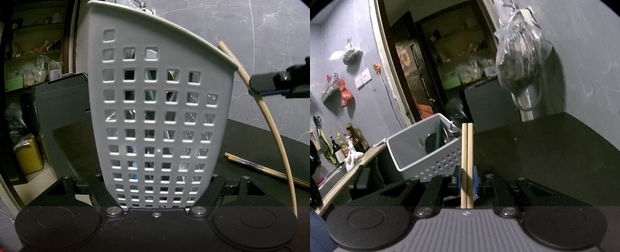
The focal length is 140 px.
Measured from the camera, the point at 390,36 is 0.736m away.
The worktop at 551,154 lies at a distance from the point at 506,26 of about 0.476m.
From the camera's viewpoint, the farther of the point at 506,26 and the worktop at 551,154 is the point at 506,26.
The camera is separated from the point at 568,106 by 0.454m.
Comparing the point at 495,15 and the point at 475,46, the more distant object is the point at 475,46.
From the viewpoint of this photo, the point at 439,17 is 1.541m away.
